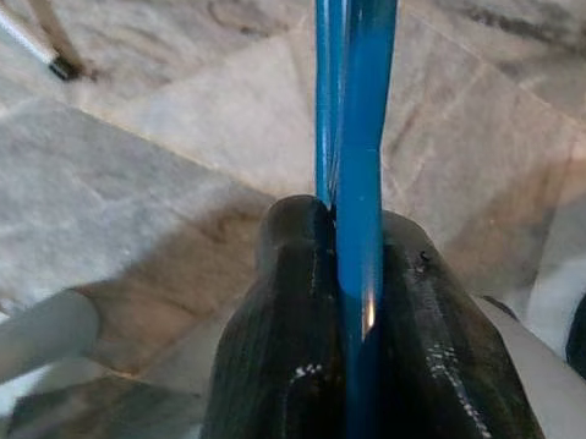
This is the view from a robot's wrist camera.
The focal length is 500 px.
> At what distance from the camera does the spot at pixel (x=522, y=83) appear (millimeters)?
About 630 mm from the camera.
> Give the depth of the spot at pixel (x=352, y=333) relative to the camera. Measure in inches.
It's about 2.6 in away.
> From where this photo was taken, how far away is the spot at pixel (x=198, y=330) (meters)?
Looks like 0.679 m.
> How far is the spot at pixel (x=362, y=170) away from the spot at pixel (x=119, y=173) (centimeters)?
They're about 67.0 cm apart.
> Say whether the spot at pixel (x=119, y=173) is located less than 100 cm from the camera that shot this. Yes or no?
yes
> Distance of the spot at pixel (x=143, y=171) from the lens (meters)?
0.686 m.
